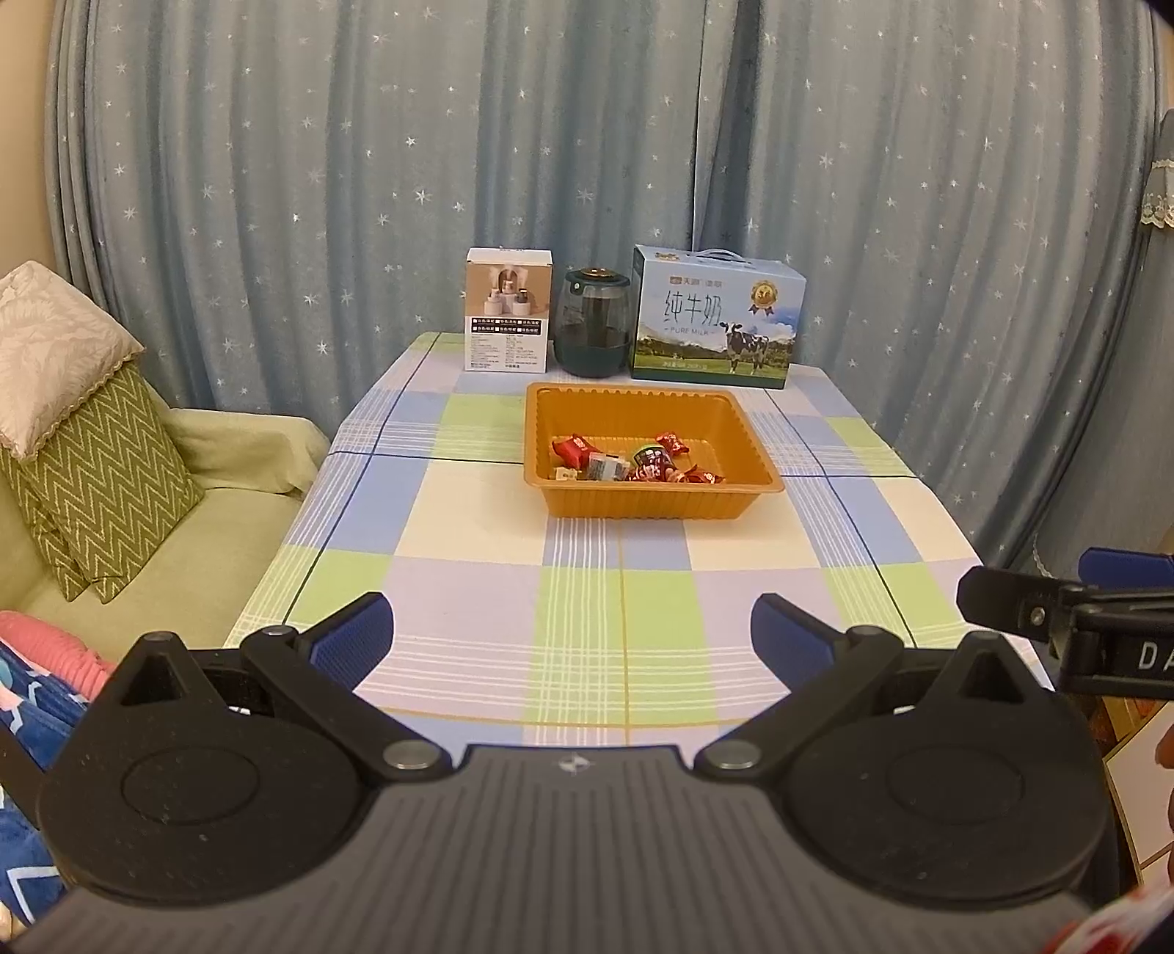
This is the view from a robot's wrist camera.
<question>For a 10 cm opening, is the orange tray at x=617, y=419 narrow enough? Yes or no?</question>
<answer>No</answer>
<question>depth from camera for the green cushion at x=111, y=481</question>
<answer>Around 79.4 cm</answer>
